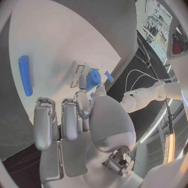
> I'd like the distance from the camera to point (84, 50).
about 11.3 cm
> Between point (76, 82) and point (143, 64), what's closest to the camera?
point (76, 82)
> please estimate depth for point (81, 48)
about 10.4 cm
